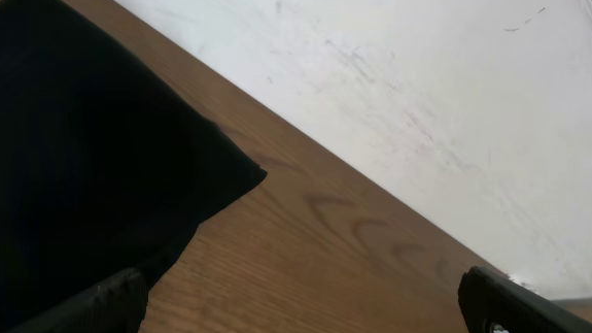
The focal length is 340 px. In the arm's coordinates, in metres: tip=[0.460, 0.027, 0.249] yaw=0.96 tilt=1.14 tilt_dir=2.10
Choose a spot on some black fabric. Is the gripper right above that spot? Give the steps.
Black fabric: at (107, 169)
Where the gripper would land: (85, 326)
Error right in the picture: about -0.032 m, ignoring height (the point only appears right of the landing spot because of the viewpoint)
Error up in the picture: about 0.098 m
Picture right, in the arm's axes = (cos(yaw), sin(yaw)) = (cos(0.96), sin(0.96)) = (0.574, 0.819)
Picture up, in the arm's axes = (-sin(yaw), cos(yaw)) = (-0.819, 0.574)
Move = error right * picture right + error up * picture up = -0.032 * (0.574, 0.819) + 0.098 * (-0.819, 0.574) = (-0.099, 0.030) m
Goal = tip + move = (0.460, 0.027) + (-0.099, 0.030) = (0.361, 0.057) m
Distance to move = sqrt((-0.099)^2 + 0.030^2) = 0.103 m
Lined up (within 0.02 m)? 0.103 >= 0.02, so no
